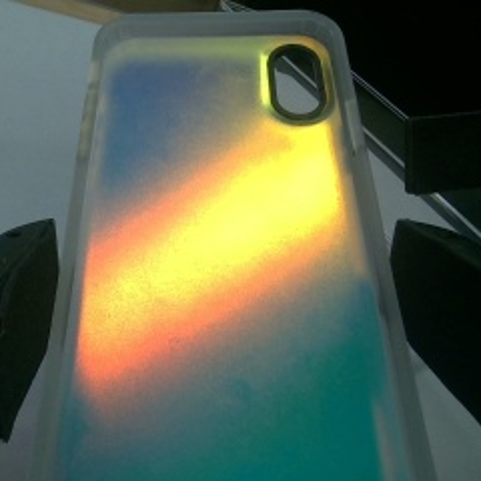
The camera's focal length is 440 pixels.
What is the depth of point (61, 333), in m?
0.083
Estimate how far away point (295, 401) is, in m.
0.075
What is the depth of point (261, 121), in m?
0.105
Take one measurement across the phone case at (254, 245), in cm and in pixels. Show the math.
Real size: about 6.5 cm
Edges: (67, 247), (383, 244)
Size in the image = sqrt((383 - 67)^2 + (247 - 244)^2) = 316 px
